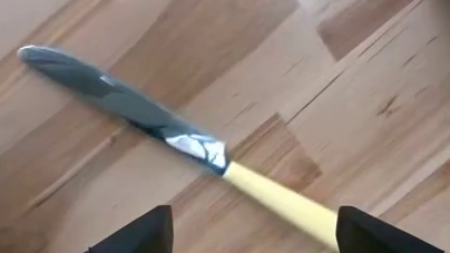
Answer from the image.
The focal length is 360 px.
- Measured only along the gripper's pointing direction, how far away from the fingertips is the shiny blade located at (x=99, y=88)? Measure in millimeters.
- 73 mm.
- Please state the horizontal and vertical adjustment that aligns the gripper's axis with the shiny blade. Measure in millimeters.
- Left by 70 mm / up by 30 mm.
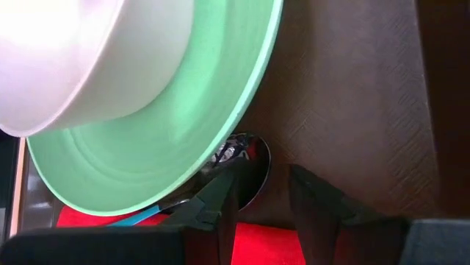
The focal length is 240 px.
- Please state the horizontal and vertical adjustment that aligns the gripper's axis with the red napkin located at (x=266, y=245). Measure in millimeters.
- Right by 4 mm / down by 42 mm.
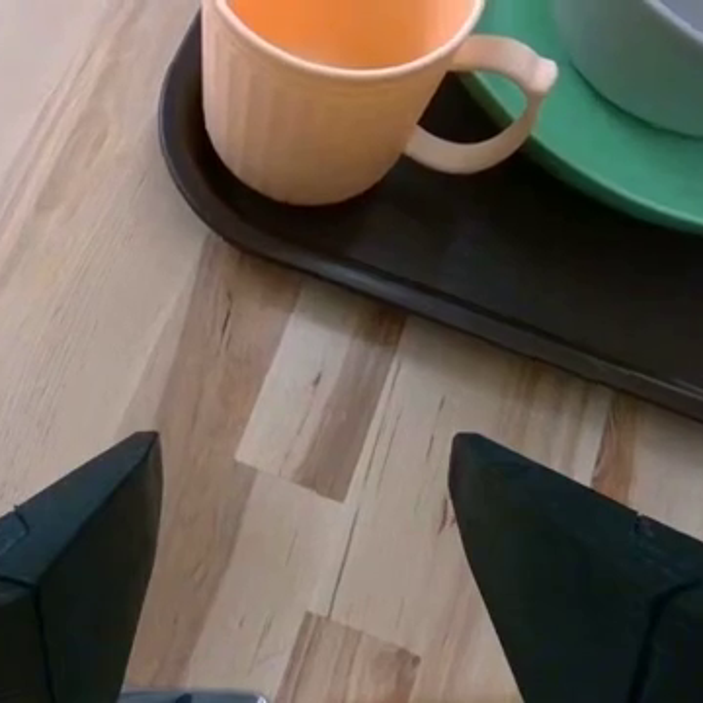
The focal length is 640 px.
- Please state the horizontal and vertical adjustment that aligns the gripper's axis with the cup located at (x=325, y=69). Measure in millimeters.
- Right by 8 mm / up by 71 mm.
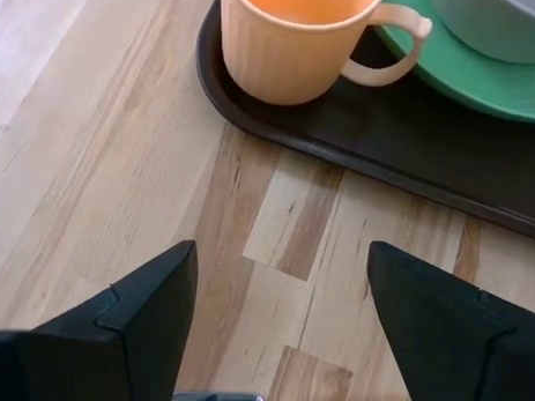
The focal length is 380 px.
- Please state the horizontal and vertical adjustment that aligns the gripper's axis with the cup located at (x=294, y=26). Measure in millimeters.
- Right by 8 mm / up by 71 mm.
